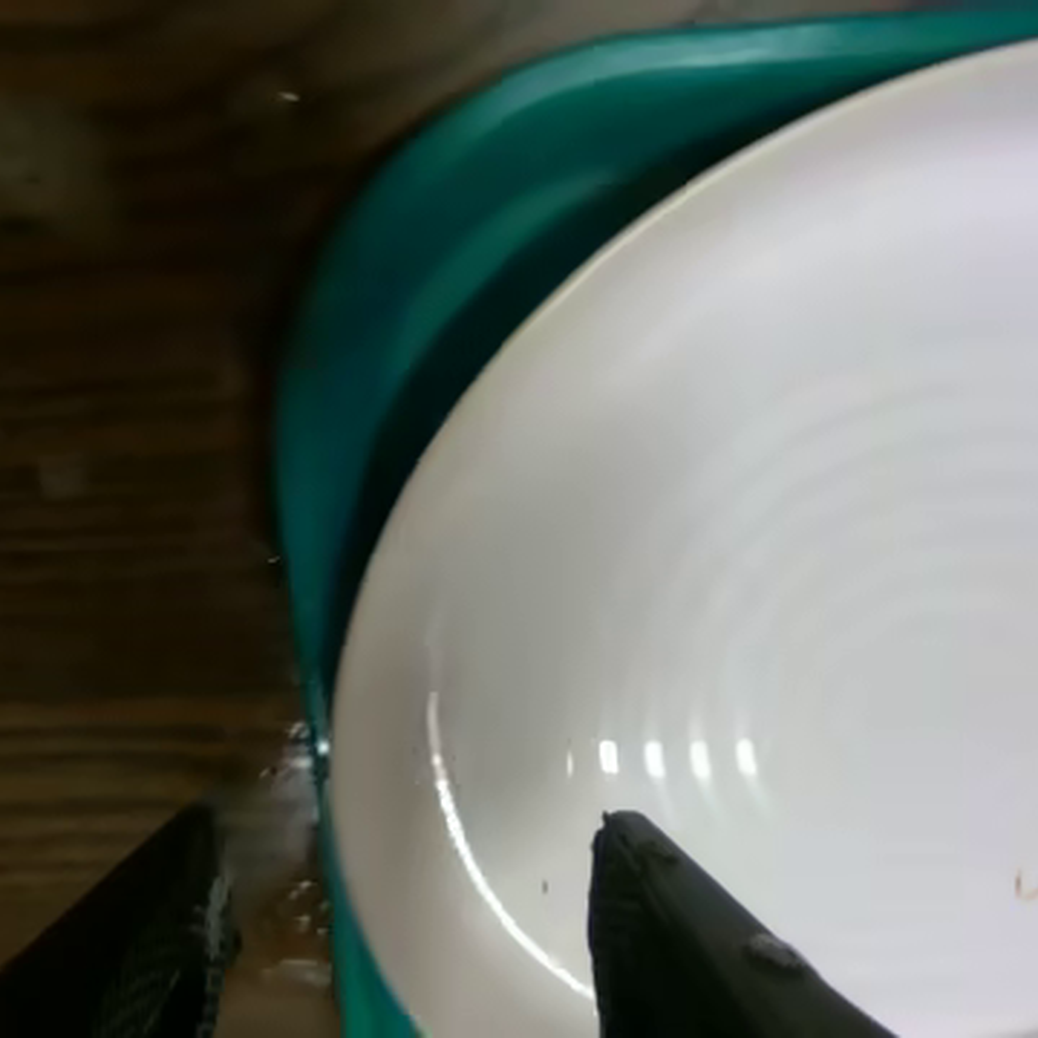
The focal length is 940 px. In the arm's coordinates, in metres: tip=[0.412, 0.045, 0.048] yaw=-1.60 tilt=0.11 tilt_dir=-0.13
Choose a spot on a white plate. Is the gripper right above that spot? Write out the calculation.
White plate: at (817, 563)
Spot straight below the gripper: (405, 631)
Gap right in the image ≈ 0.062 m
Gap up in the image ≈ 0.010 m
Image right, in the arm's axes = (cos(yaw), sin(yaw)) = (cos(-1.60), sin(-1.60)) = (-0.029, -1.000)
Image up, in the arm's axes = (-sin(yaw), cos(yaw)) = (1.000, -0.029)
Move = gap right · image right + gap up · image up = 0.062 · (-0.029, -1.000) + 0.010 · (1.000, -0.029) = (0.008, -0.062) m
New position = tip + move = (0.412, 0.045) + (0.008, -0.062) = (0.420, -0.017) m
Length of the move = √(0.008² + (-0.062)²) = 0.063 m
Lined up (within 0.02 m)? 0.063 ≥ 0.02, so no
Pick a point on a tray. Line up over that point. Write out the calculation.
Tray: at (534, 171)
Spot straight below the gripper: (405, 631)
Gap right in the image ≈ 0.016 m
Gap up in the image ≈ 0.065 m
Image right, in the arm's axes = (cos(yaw), sin(yaw)) = (cos(-1.60), sin(-1.60)) = (-0.029, -1.000)
Image up, in the arm's axes = (-sin(yaw), cos(yaw)) = (1.000, -0.029)
Move = gap right · image right + gap up · image up = 0.016 · (-0.029, -1.000) + 0.065 · (1.000, -0.029) = (0.065, -0.018) m
New position = tip + move = (0.412, 0.045) + (0.065, -0.018) = (0.477, 0.027) m
Length of the move = √(0.065² + (-0.018)²) = 0.067 m
Lined up to begin with (within 0.02 m)? 0.067 ≥ 0.02, so no
